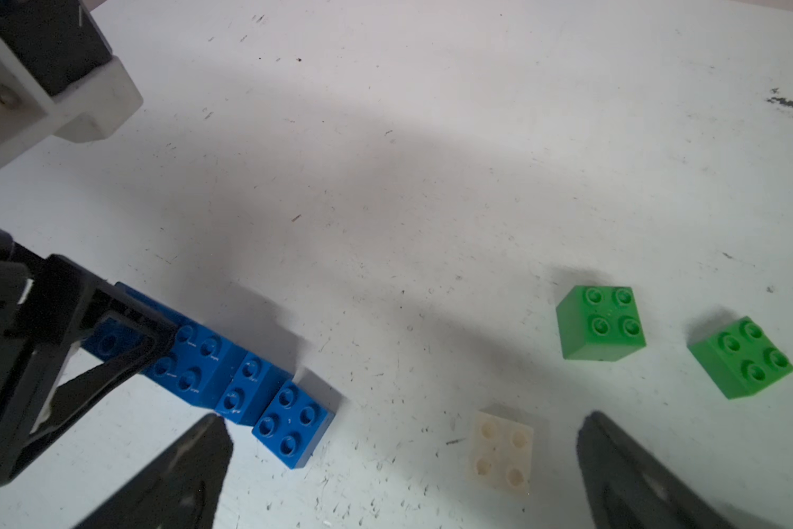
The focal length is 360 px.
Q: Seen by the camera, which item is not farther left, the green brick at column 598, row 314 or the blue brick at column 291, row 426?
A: The green brick.
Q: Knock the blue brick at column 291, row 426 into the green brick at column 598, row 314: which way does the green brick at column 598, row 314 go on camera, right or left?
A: Right.
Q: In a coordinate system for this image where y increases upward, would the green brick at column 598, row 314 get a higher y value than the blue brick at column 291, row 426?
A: Yes.
